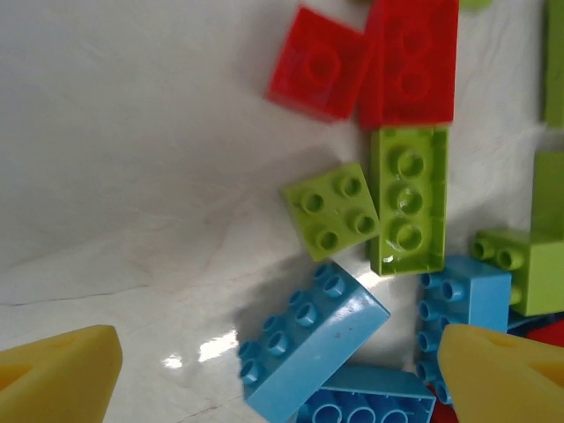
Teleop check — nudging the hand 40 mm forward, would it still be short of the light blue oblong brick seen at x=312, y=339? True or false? false
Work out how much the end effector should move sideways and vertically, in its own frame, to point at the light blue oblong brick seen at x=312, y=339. right by 13 mm, down by 28 mm
